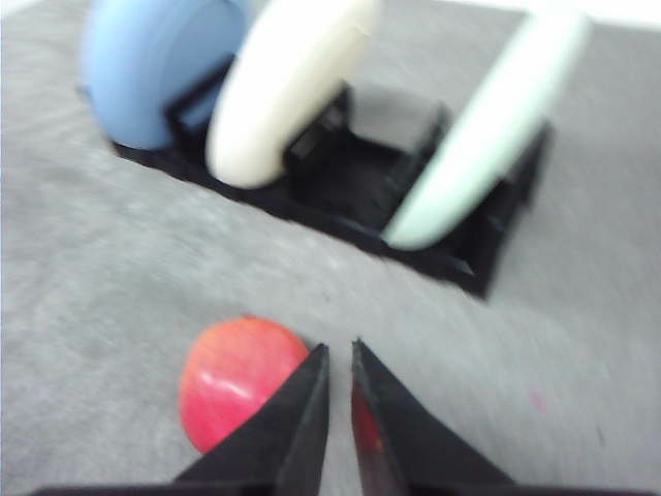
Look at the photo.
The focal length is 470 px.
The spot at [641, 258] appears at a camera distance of 0.359 m.
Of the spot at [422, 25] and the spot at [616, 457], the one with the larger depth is the spot at [422, 25].
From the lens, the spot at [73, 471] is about 0.287 m away.
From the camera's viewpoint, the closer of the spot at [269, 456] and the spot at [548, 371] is the spot at [269, 456].
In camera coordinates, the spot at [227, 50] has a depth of 0.441 m.
